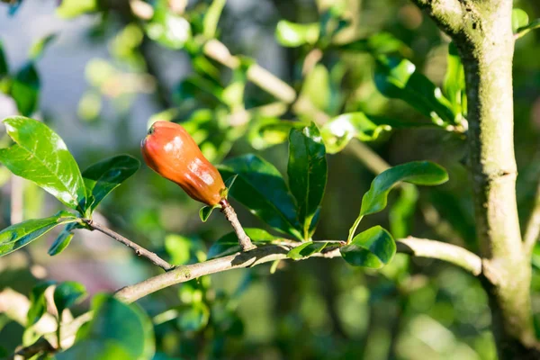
Prompt: Work out how long the green leaf near (307,175) is. Report lengths in cm. Round it. Answer in a sentence.
Response: The object referred to as the green leaf near (307,175) is roughly 4 centimetres long.

Prompt: Whats the length of the unripe pomegranate
Report lengths in cm. Round it. Answer in a sentence.
Response: A ruler laid along the unripe pomegranate would read about 3 centimetres.

Prompt: Camera-to-fruit stem near (237,226) range in cm? Round it. Answer in a sentence.
Response: The distance from the camera to the fruit stem near (237,226) comes out to 27 centimetres.

Prompt: How long is the fruit stem near (237,226) in cm? Round it. Answer in a sentence.
Response: Measured end to end, the fruit stem near (237,226) is approximately 2 centimetres.

